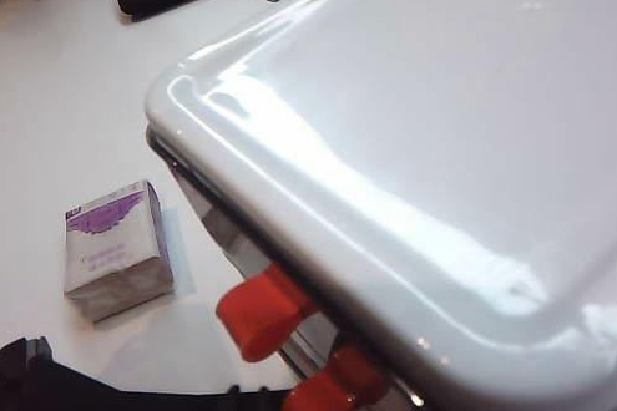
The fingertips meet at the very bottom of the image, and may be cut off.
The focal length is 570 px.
- Looking at this wrist-camera photo, should the end effector go up or down to be pointed right at the drawer located at 484,141?
- up
- need to line the fingers up with the drawer located at 484,141, which way, left or right?
- right
- 2 in forward along the gripper axis — would that still leave it short of the drawer located at 484,141?
- nope
